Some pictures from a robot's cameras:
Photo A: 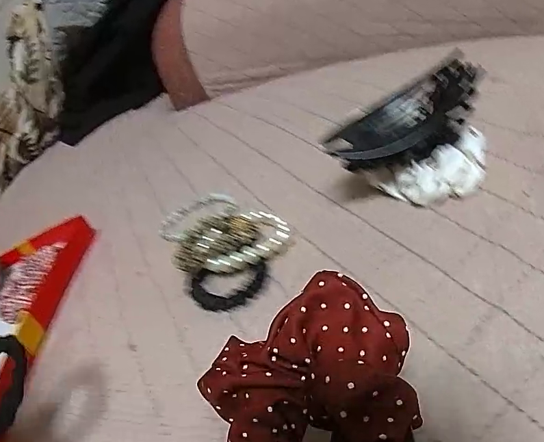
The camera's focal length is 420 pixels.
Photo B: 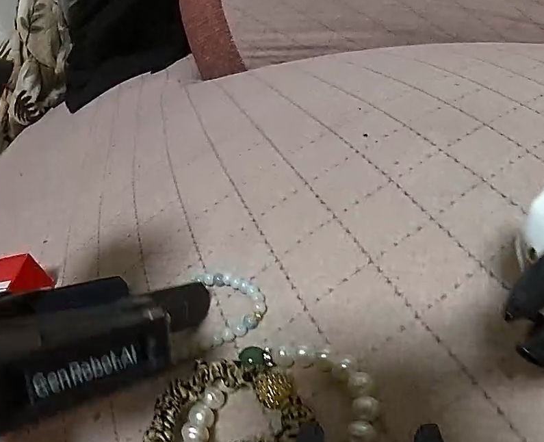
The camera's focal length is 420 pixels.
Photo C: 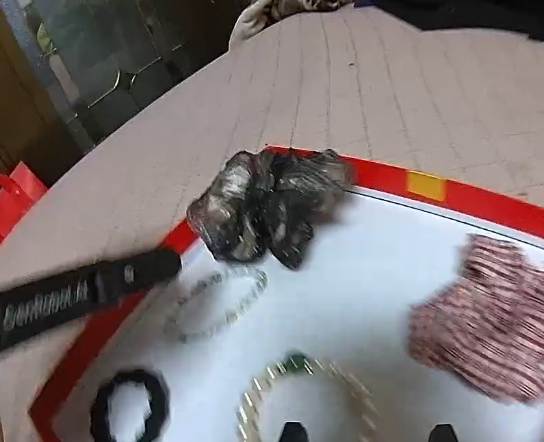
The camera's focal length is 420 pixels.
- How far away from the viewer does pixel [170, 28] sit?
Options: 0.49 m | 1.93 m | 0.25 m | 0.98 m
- 0.98 m
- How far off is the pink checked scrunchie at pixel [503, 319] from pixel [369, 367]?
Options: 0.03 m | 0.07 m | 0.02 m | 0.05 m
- 0.07 m
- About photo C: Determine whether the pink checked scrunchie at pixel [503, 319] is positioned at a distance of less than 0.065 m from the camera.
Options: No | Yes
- No
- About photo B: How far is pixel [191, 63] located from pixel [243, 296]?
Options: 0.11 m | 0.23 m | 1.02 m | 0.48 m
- 0.48 m
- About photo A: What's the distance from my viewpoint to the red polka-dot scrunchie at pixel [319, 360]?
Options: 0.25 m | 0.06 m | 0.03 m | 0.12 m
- 0.12 m
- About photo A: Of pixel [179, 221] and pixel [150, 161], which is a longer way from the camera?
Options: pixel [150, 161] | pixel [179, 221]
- pixel [150, 161]
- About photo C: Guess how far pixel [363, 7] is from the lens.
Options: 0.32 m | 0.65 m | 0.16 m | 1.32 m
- 0.65 m
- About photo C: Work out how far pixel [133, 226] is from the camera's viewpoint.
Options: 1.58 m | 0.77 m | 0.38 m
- 0.38 m
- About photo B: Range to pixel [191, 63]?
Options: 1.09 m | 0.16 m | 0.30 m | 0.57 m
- 0.57 m
